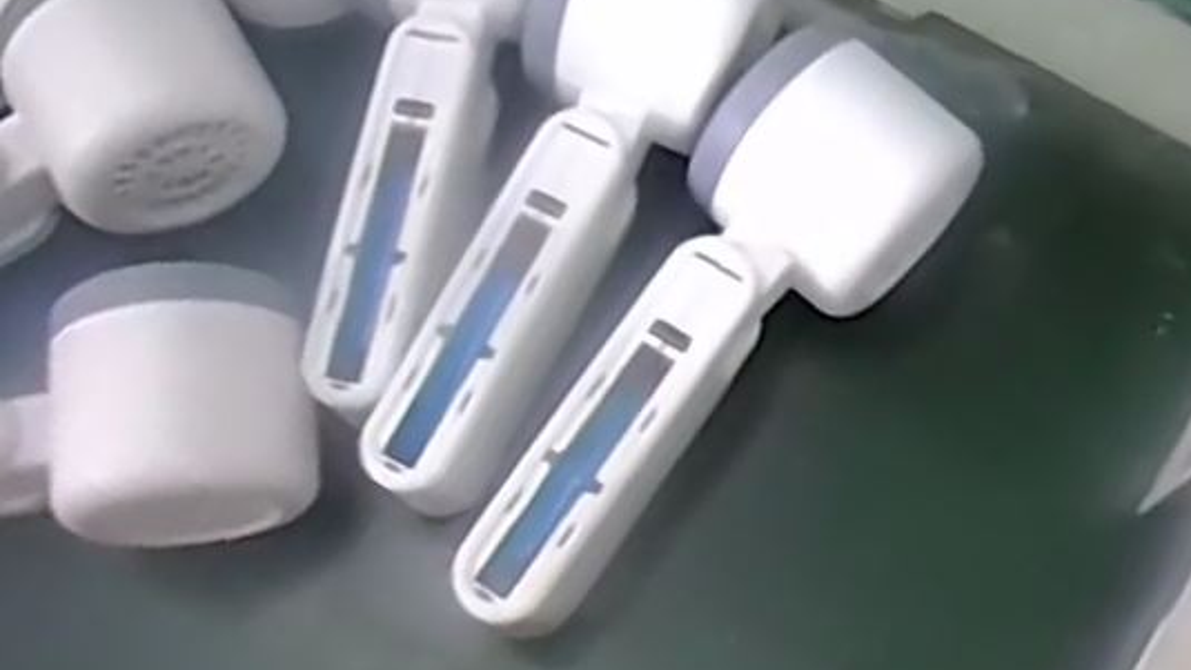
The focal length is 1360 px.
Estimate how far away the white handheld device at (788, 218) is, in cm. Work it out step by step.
Edge pixels: (911, 79), (467, 615)
True span ≈ 17.0 cm
Span in the image = √((911 - 467)² + (615 - 79)²) = 696 px
Depth = focal length · true span / span in the image = 1360 · 17.0 / 696 = 33.2 cm
